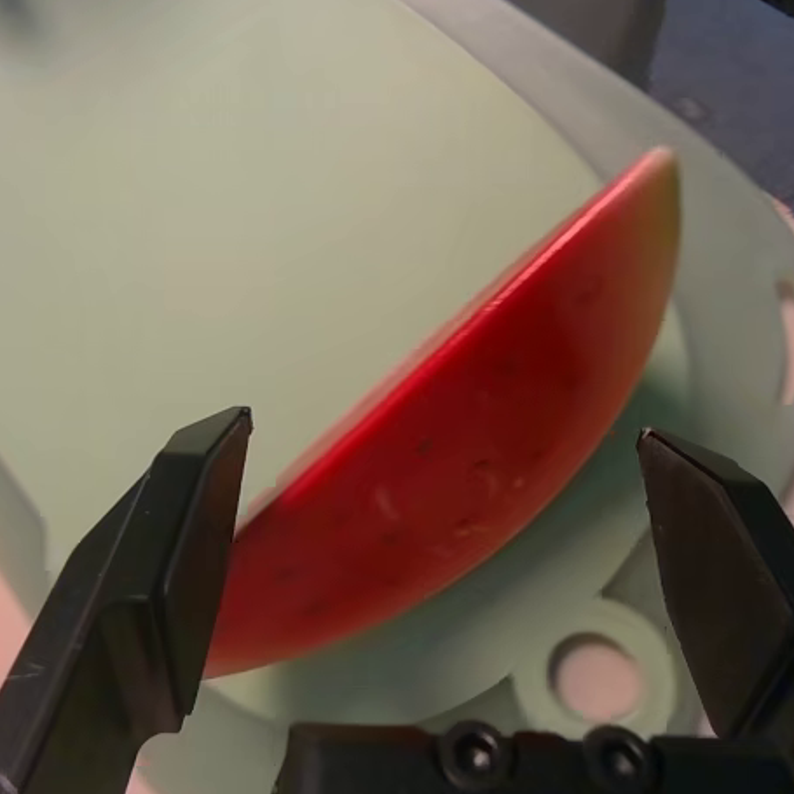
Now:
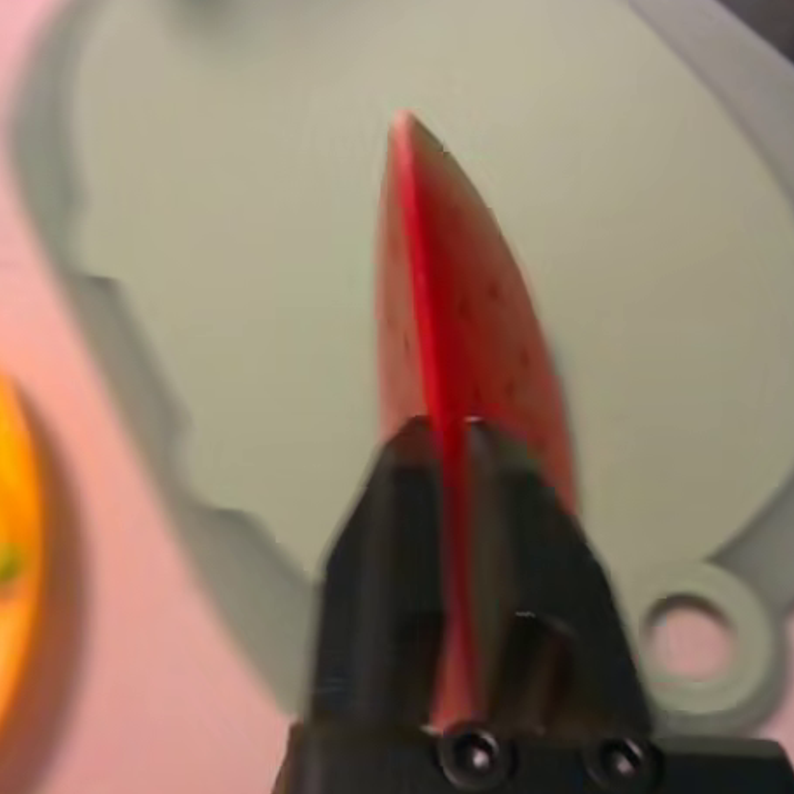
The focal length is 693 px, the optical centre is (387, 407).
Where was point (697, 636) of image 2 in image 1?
[602, 672]
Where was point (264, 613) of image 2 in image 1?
hidden
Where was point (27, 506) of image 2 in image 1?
out of view
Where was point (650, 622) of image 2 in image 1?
[552, 668]
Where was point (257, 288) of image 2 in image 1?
[106, 372]
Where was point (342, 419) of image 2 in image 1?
hidden
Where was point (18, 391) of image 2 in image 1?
out of view
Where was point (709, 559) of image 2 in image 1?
[601, 593]
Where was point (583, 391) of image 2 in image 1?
hidden
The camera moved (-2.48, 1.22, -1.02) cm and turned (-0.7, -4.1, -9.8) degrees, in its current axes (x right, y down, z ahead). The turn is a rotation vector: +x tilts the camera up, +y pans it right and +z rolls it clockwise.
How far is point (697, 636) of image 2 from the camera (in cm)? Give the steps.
Same point in image 1: (602, 672)
Lens distortion: small
Corrected for the turn = (602, 672) rotated by (0.7, 4.1, 9.8) degrees = (607, 706)
Shift in x = 607 - 697 = -90 px
Pixels from centre = 607 - 387 = 220 px
Depth = (focal length * move right - pixels from centre * move ahead) / shift = (693 * (-2.48) - 220 * (-1.02)) / (-90) = (-1718.64 - (-224.4)) / (-90) = -1494.24 / (-90) = 16.6 cm
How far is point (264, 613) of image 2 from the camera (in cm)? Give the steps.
Same point in image 1: hidden, so can't triangulate
Estimated depth ≈ 20.4 cm
